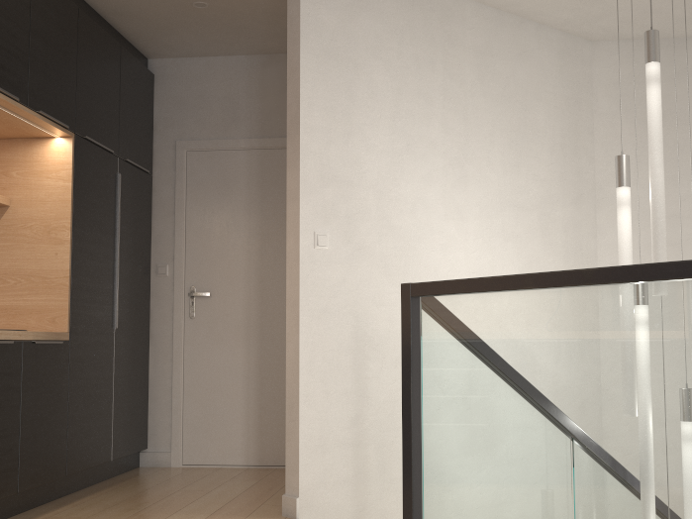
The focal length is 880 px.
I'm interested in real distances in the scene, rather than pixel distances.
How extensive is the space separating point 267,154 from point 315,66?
1635 mm

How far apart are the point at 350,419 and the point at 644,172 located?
8.54 ft

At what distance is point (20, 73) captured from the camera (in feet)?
13.4

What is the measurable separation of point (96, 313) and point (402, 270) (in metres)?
1.76

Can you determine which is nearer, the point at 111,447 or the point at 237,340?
the point at 111,447

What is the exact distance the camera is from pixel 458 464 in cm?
295

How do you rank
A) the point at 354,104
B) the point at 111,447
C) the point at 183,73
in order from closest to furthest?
the point at 354,104 < the point at 111,447 < the point at 183,73

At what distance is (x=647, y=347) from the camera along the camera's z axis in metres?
2.40

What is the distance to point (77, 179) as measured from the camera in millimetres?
4692

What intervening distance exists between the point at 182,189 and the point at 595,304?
3.78m

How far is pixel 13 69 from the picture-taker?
13.2ft

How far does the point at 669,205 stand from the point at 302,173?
2580mm

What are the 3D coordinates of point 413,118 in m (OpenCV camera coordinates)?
(0.35, -0.73, 4.57)

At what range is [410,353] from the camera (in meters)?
3.13

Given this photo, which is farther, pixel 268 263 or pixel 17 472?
pixel 268 263

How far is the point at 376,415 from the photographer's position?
427cm

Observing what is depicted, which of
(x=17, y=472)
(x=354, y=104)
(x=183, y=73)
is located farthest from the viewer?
(x=183, y=73)

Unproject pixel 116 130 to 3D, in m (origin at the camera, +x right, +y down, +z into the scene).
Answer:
(-1.36, -0.77, 5.24)

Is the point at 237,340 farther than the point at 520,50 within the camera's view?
Yes

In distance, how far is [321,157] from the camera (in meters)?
4.18

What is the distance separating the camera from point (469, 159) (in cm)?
481

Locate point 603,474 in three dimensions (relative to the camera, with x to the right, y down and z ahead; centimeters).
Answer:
(74, 61, 249)

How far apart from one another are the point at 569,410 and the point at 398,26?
2.59 meters
